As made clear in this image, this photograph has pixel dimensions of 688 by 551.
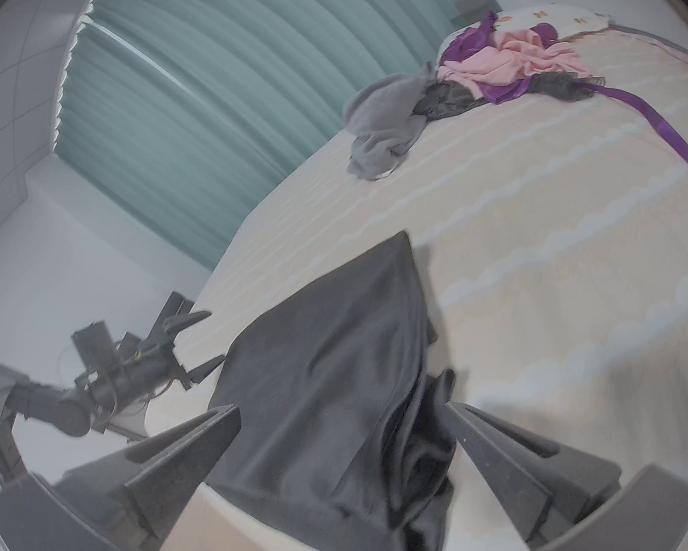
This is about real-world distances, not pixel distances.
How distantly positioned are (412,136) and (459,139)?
0.394 feet

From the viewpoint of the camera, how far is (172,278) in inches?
81.54

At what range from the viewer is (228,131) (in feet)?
4.439

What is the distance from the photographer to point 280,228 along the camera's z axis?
58.3cm

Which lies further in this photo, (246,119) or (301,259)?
(246,119)

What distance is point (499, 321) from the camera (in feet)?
0.388

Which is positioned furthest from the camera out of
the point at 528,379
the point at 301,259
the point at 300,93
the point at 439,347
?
the point at 300,93

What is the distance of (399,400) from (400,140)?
39.2 cm

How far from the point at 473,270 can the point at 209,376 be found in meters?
0.449

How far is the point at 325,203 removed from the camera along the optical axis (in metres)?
0.460

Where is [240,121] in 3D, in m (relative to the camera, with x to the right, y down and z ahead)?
(-0.705, -1.089, 1.310)

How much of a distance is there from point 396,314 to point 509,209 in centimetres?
12.9

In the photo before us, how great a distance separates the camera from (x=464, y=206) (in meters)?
0.194

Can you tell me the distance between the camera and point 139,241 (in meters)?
1.872

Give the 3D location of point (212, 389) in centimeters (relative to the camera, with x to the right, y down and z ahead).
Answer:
(-22.7, 19.2, 31.8)

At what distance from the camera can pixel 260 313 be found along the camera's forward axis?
0.355 m

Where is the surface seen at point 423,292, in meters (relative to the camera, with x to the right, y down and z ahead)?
(0.063, 0.013, 0.171)

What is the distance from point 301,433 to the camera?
0.140m

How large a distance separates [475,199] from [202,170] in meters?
2.045

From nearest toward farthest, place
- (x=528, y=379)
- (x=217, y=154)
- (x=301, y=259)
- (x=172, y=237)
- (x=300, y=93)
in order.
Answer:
(x=528, y=379) < (x=301, y=259) < (x=300, y=93) < (x=217, y=154) < (x=172, y=237)

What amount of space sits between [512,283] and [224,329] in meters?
0.494

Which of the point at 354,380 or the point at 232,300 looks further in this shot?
the point at 232,300

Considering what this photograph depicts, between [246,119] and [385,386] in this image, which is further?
[246,119]
